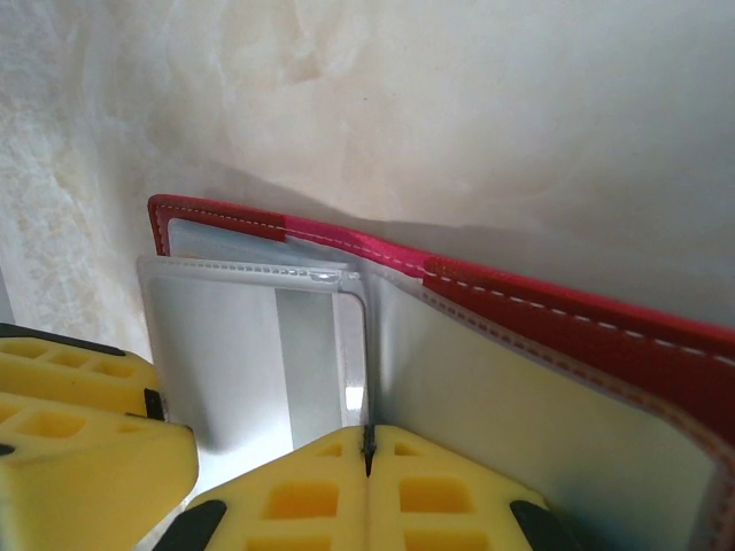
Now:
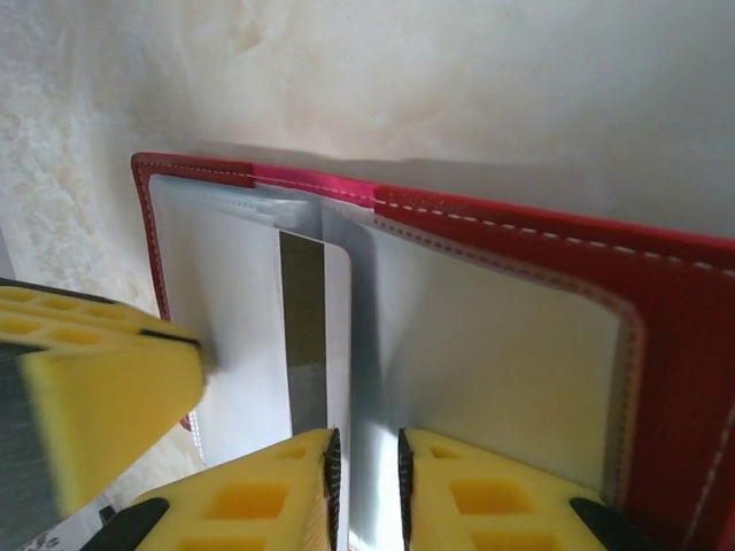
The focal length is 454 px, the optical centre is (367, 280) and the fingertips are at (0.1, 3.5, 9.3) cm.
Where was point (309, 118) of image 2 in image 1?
[372, 168]
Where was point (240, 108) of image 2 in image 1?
[286, 143]
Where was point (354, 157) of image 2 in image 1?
[424, 221]
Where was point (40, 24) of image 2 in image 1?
[48, 13]
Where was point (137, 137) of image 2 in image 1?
[155, 151]
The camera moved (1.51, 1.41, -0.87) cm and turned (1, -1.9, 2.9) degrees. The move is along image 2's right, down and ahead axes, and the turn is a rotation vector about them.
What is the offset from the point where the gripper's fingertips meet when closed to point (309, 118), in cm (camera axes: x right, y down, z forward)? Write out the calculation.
Match in image 1: (372, 168)
Lens distortion: small
Without the rotation = (372, 168) rotated by (-1, 1.9, -2.9) degrees = (382, 176)
Disparity in x = 382 - 309 = 73 px
Pixels from centre = 382 - 367 = 15 px
Depth = (focal length * move right - pixels from centre * move ahead) / disparity = (454 * 1.51 - 15 * (-0.87)) / 73 = (685.54 - (-13.05)) / 73 = 698.59 / 73 = 9.6 cm
Right of the camera = (x - centre x) * depth / focal length = (309 - 367) * 9.6 / 454 = -1.2 cm
Down from the camera = (y - centre y) * depth / focal length = (118 - 280) * 9.6 / 454 = -3.4 cm
Offset = (right, down, depth) - fingertips = (-1.2, -3.4, 9.6) - (0.1, 3.5, 9.3) = (-1.3, -6.9, 0.3) cm
Between the fingers? no
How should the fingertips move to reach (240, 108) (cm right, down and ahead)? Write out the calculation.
Match in image 1: (286, 143)
Lens distortion: small
Without the rotation = (286, 143) rotated by (-1, 1.9, -2.9) degrees = (295, 156)
Disparity in x = 295 - 240 = 55 px
Pixels from centre = 295 - 367 = -72 px
Depth = (focal length * move right - pixels from centre * move ahead) / disparity = (454 * 1.51 - (-72) * (-0.87)) / 55 = (685.54 - 62.64) / 55 = 622.9 / 55 = 11.3 cm
Right of the camera = (x - centre x) * depth / focal length = (240 - 367) * 11.3 / 454 = -3.2 cm
Down from the camera = (y - centre y) * depth / focal length = (108 - 280) * 11.3 / 454 = -4.3 cm
Offset = (right, down, depth) - fingertips = (-3.2, -4.3, 11.3) - (0.1, 3.5, 9.3) = (-3.3, -7.8, 2.0) cm
Between the fingers? no
